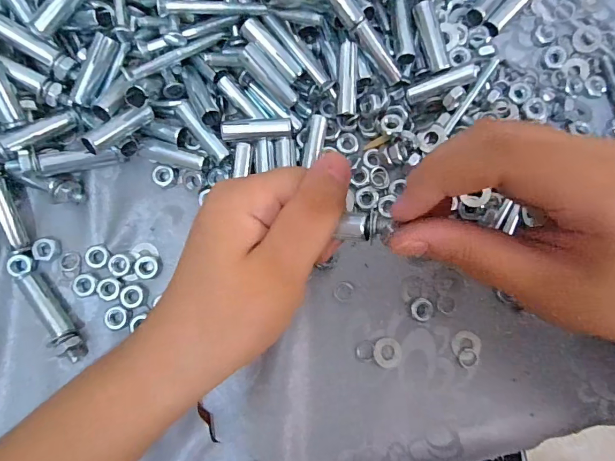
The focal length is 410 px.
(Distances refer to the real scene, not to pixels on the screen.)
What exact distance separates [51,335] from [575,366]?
0.971ft

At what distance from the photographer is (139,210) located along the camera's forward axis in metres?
0.236

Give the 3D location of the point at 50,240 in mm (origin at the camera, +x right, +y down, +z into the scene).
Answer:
(-148, 6, 235)

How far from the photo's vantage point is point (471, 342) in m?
0.237

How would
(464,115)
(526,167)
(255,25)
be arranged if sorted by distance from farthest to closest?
(464,115) → (255,25) → (526,167)

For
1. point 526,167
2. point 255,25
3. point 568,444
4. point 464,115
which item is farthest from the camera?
point 568,444

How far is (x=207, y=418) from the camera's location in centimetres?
22.4

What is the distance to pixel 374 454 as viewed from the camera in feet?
0.757

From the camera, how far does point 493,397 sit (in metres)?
0.234

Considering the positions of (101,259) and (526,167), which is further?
(101,259)

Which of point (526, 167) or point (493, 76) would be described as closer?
point (526, 167)

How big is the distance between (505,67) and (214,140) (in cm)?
18.2

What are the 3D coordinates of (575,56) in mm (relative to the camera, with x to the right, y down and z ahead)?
(167, -108, 256)

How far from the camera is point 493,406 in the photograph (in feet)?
0.769

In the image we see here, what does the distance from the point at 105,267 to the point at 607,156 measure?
9.37 inches

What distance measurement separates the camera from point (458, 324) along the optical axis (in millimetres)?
237

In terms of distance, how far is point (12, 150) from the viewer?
0.215m

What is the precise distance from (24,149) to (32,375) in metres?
0.122

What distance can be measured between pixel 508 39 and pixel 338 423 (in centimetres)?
25.6

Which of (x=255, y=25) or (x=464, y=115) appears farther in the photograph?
(x=464, y=115)

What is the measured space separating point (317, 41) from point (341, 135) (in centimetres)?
5.5

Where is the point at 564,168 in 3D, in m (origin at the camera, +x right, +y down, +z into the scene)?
(0.079, -0.019, 0.127)

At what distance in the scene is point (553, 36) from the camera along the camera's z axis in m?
0.258
